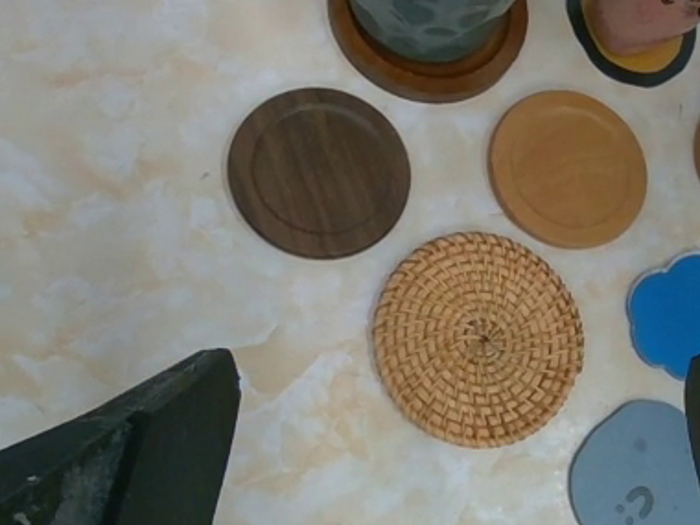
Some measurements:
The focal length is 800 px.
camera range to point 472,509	37 centimeters
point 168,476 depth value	12 centimeters
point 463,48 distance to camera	40 centimeters
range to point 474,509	37 centimeters
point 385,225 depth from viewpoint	40 centimeters
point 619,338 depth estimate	40 centimeters
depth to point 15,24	41 centimeters
